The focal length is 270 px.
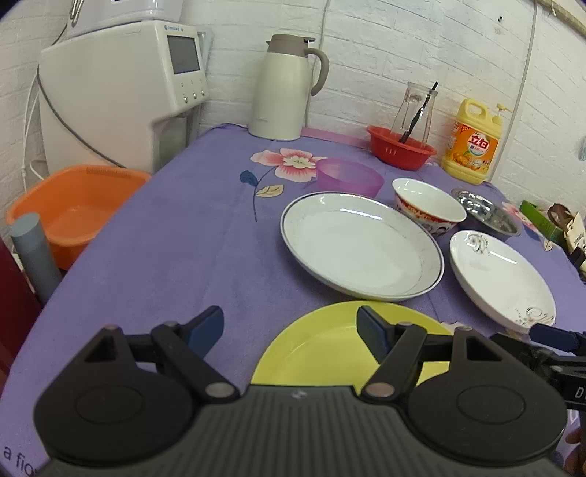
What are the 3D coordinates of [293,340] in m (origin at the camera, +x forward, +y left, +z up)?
(0.180, 0.006, -0.066)

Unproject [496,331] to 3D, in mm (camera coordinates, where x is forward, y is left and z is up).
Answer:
(225, -206, -93)

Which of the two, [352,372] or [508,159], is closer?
[352,372]

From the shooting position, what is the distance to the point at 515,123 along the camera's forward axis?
63.3 cm

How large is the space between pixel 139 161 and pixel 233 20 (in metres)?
0.437

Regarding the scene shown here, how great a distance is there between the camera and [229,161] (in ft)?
1.431

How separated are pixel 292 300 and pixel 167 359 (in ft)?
0.509

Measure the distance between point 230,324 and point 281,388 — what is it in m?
0.143

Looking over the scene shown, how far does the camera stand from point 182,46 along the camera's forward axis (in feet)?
1.462

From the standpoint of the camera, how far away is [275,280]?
0.238 m

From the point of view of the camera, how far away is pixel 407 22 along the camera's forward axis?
50.8 cm

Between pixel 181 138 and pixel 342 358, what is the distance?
706 millimetres

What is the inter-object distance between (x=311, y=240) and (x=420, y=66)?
650 millimetres

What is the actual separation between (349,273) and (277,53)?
51.0 centimetres

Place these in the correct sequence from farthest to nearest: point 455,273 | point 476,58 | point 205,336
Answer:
point 476,58
point 455,273
point 205,336

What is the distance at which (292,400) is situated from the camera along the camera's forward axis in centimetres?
5.6

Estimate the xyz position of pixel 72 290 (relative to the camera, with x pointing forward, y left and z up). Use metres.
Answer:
(0.173, 0.200, -0.041)

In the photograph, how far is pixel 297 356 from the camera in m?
0.177

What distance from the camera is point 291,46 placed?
481mm

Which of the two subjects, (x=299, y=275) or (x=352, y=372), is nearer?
(x=352, y=372)

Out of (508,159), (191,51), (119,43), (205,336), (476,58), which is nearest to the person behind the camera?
(205,336)

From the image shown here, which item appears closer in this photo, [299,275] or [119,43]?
[299,275]

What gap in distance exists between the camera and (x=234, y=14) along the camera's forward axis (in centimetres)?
50.5
